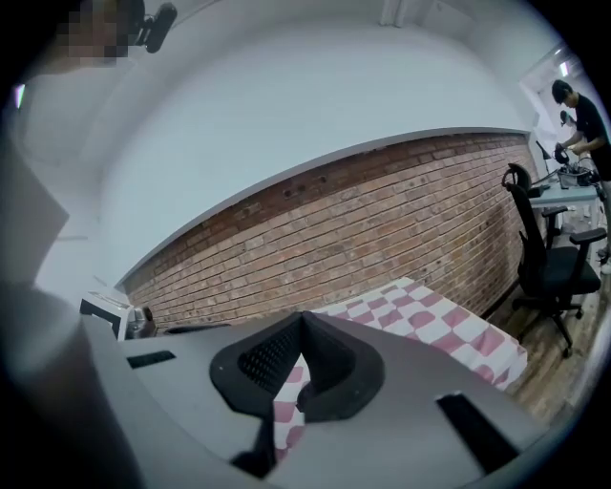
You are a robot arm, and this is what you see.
far object point [400, 188] vs point [328, 115] = point [400, 188]
which farther point [367, 321] or point [216, 131] = point [216, 131]
point [417, 322] distance from viewpoint (cm) = 35
point [382, 120] observed depth (cm) = 51
camera range to point [362, 257] (cm) = 69
estimated 3D distance, point [367, 321] to point [328, 115] (cm) = 89
